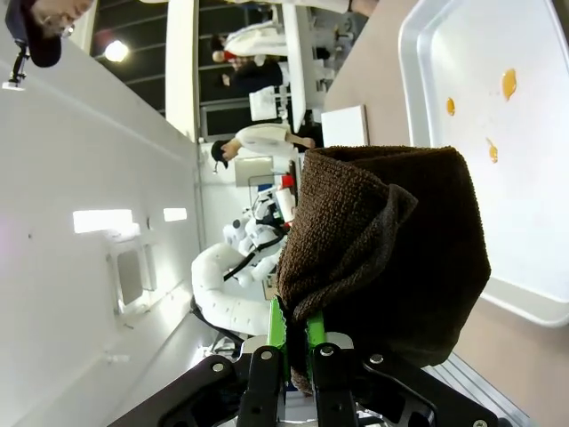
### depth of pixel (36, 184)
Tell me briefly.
1761 mm from the camera.

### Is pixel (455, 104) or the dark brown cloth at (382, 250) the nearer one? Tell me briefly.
It's the dark brown cloth at (382, 250).

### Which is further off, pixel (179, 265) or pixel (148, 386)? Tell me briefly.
It would be pixel (179, 265).

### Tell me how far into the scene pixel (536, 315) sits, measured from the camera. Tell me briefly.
It's 207 mm away.

